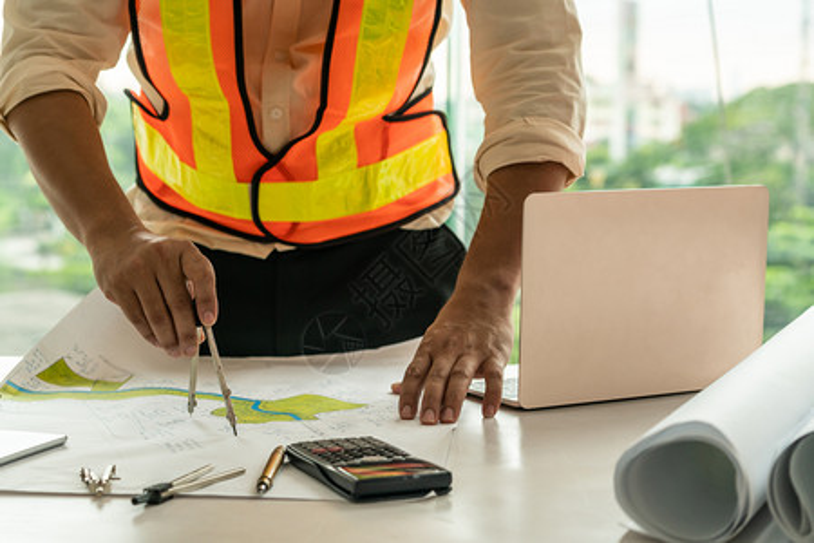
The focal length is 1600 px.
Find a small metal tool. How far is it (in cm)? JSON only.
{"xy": [219, 375], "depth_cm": 165.9}
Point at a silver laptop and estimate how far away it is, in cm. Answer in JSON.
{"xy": [635, 292], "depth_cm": 180.6}
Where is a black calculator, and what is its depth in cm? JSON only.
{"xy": [368, 469], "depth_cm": 146.6}
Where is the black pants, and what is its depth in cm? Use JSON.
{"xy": [333, 294], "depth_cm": 214.9}
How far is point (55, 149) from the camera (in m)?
1.940
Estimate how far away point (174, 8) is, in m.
2.028
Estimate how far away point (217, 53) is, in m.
2.037
